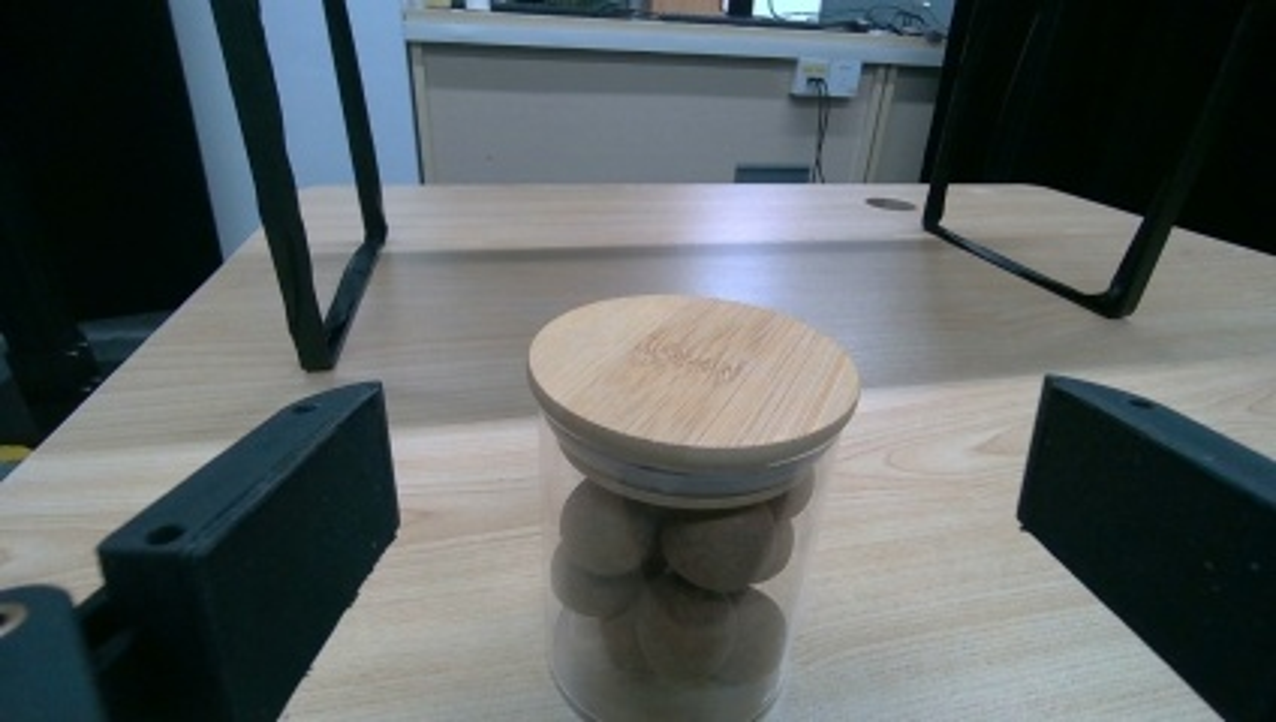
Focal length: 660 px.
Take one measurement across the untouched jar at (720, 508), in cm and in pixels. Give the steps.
Physical span ≈ 5.9 cm
Endpoints: (546, 508), (820, 508)
Apparent span = 820 - 546 = 274 px
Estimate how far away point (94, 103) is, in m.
1.219
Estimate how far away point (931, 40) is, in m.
1.707
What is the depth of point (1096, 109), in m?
1.467
